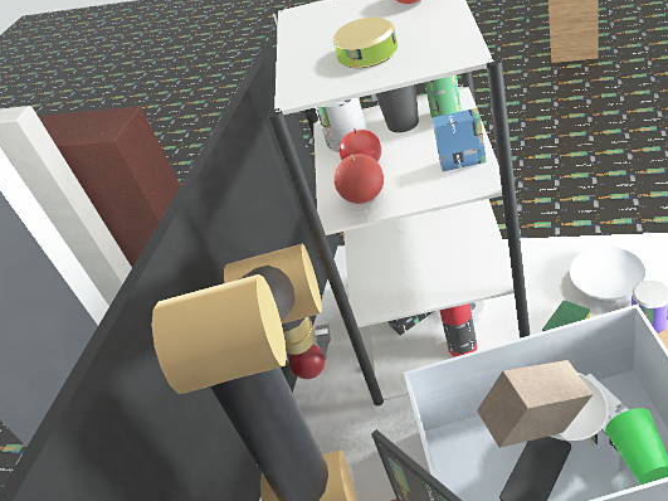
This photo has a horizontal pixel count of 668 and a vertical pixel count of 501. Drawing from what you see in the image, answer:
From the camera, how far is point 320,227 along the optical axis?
1.040 metres

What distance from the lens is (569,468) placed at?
1.126 metres

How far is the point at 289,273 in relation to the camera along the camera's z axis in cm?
100.4

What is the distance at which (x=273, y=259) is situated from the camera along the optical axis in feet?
3.355

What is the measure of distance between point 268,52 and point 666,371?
2.942 ft

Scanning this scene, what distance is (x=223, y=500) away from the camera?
3.689 feet

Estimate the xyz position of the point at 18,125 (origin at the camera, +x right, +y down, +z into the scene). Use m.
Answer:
(-0.911, -0.363, 2.157)

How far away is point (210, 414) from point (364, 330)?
1.496ft

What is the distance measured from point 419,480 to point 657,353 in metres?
0.552

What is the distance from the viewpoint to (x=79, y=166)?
7.793 ft

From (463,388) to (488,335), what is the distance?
0.206 metres

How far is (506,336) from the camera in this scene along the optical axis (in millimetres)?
1353

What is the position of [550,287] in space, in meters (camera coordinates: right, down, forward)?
(0.443, 0.076, 1.423)

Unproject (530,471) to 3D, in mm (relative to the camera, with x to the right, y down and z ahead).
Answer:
(319, 360, 1133)

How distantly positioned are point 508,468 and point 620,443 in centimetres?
21.8

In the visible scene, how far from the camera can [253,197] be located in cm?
126.7

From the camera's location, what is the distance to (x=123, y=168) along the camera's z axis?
2.336 meters

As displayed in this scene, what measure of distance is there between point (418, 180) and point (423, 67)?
8.58 inches
